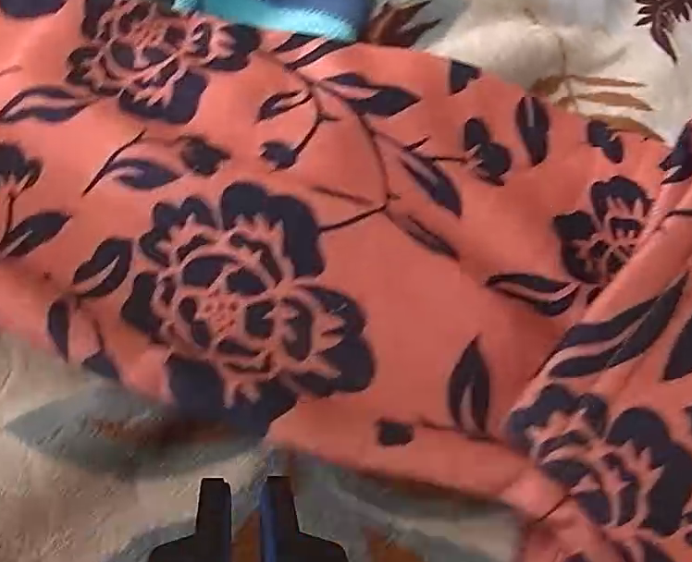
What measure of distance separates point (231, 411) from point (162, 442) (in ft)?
0.083

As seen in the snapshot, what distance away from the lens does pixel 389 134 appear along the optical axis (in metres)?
0.197

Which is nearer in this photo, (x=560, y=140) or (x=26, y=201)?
(x=26, y=201)

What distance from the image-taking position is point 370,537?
0.479 feet

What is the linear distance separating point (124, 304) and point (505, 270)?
0.122 m

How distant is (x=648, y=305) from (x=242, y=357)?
111 mm

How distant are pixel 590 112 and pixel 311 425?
20.7 centimetres

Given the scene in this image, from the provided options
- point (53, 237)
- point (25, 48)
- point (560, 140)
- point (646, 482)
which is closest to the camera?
point (646, 482)

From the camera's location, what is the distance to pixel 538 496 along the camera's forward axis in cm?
13.7

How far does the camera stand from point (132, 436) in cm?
14.0

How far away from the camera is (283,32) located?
207 millimetres

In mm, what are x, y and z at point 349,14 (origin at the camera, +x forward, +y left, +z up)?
(231, -6, 118)

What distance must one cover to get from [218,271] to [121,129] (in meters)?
0.061

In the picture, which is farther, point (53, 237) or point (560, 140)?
point (560, 140)

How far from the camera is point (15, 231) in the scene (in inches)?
6.04

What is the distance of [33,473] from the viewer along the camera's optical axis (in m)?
0.127

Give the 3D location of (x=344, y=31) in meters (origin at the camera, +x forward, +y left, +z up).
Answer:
(0.226, -0.003, 0.106)

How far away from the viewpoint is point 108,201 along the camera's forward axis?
0.555 feet

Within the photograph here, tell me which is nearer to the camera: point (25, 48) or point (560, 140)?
point (25, 48)

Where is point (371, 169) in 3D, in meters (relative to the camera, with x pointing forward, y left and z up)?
(0.190, -0.009, 0.038)

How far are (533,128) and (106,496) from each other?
0.203 m

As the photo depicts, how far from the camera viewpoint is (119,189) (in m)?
0.170

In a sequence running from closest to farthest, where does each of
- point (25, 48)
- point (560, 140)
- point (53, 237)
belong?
point (53, 237)
point (25, 48)
point (560, 140)
